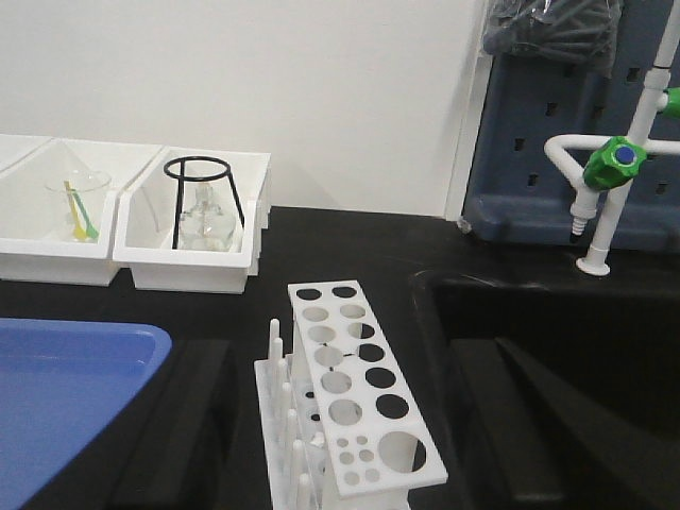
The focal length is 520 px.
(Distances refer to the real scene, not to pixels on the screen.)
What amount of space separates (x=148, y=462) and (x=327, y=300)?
403 mm

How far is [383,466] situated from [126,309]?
0.393 meters

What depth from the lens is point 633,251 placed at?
0.814 metres

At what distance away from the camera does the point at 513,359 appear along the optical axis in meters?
0.103

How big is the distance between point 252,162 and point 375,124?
0.202 meters

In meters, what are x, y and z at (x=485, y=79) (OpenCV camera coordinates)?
(0.212, -0.240, 0.779)

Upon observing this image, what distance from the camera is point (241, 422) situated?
1.559ft

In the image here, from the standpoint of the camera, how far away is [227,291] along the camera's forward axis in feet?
2.123

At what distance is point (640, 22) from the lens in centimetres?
72.9

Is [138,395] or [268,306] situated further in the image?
[268,306]

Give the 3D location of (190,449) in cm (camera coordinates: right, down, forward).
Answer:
(-2.4, 3.3, 8.4)

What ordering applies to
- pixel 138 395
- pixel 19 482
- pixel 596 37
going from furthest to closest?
pixel 596 37, pixel 19 482, pixel 138 395

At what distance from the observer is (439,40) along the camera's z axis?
769 millimetres

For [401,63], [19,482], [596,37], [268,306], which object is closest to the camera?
[19,482]

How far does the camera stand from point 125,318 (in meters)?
0.594

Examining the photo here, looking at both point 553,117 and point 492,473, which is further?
point 553,117

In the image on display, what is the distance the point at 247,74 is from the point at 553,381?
2.525ft

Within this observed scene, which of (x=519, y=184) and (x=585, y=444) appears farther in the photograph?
(x=519, y=184)

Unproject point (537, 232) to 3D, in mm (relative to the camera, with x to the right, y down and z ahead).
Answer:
(290, -15, 783)

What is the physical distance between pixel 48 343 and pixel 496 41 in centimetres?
62.4

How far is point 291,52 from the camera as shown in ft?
2.549

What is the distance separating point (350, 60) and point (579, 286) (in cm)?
45.9

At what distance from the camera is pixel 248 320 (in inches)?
23.88
